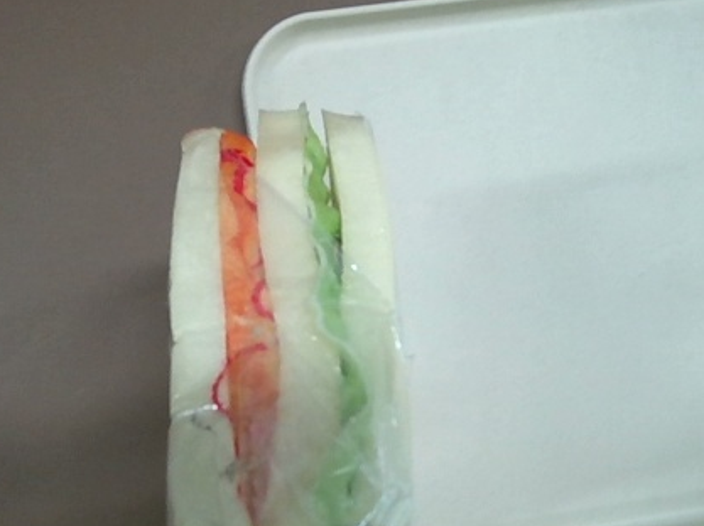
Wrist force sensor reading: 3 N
- Which is further into the scene, pixel <151, 290> or the sandwich at <279, 420>?
- pixel <151, 290>
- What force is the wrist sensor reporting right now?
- The wrist sensor is reporting 3 N.
- What's the camera-distance offset of pixel <536, 435> beyond pixel <223, 268>?
- approx. 18.1 centimetres
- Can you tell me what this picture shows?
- A sandwich with orange and green fillings between white layers, partly covered in clear wrap, sits at the edge of a white tray on a brownish-grey surface.
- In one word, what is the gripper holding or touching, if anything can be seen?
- Nothing
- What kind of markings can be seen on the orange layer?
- Curved red lines
- Find the depth of pixel <81, 37>.
- approx. 30.6 centimetres
